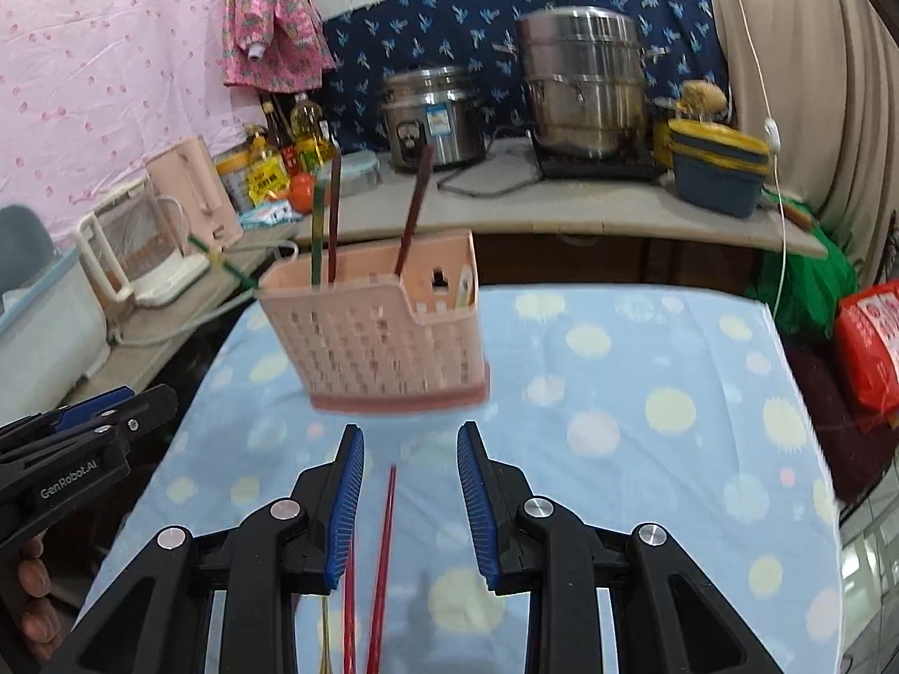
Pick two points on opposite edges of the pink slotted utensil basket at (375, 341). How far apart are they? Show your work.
True span: about 15.7 cm
Edge pixels: (362, 244), (386, 412)
Span in the image = sqrt((386 - 362)^2 + (412 - 244)^2) = 170 px
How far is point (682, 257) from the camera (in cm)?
60.8
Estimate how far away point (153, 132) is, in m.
0.69
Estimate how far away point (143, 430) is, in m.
0.14
